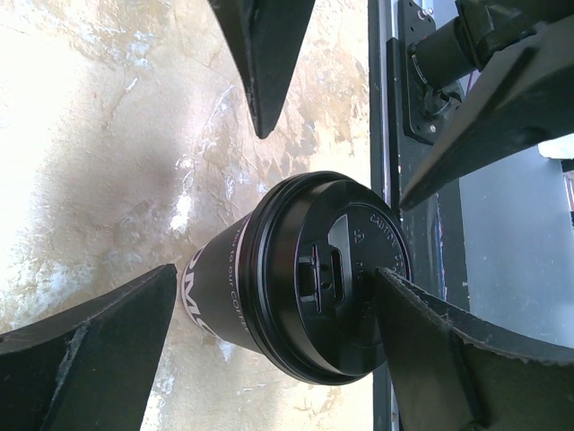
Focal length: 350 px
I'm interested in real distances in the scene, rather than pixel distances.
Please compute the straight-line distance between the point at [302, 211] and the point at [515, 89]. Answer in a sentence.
The point at [302, 211] and the point at [515, 89] are 2.9 in apart.

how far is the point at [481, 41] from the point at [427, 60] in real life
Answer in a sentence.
The distance separating the point at [427, 60] and the point at [481, 41] is roughly 2.6 in.

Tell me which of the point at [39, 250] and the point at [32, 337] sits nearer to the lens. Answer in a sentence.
Comparing how far the point at [39, 250] and the point at [32, 337] are from the camera, the nearer is the point at [32, 337].

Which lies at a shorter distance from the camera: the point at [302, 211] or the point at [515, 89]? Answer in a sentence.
In the comparison between the point at [302, 211] and the point at [515, 89], the closer to the camera is the point at [515, 89].

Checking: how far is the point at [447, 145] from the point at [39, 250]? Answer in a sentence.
Measured in 3D, the distance from the point at [447, 145] to the point at [39, 250] is 7.9 in.

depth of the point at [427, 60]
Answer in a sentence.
The distance from the camera to the point at [427, 60] is 15.8 in.

